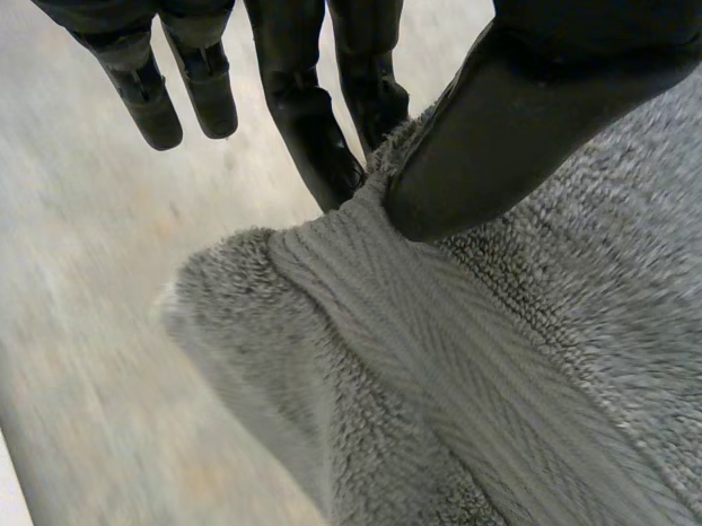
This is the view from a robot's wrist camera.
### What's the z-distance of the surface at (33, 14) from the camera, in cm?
71.8

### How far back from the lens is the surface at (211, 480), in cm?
51.7

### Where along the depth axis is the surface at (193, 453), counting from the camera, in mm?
527

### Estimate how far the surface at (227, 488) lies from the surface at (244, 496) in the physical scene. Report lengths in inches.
0.9

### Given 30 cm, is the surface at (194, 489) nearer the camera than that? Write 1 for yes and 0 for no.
0

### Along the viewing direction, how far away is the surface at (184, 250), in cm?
61.3

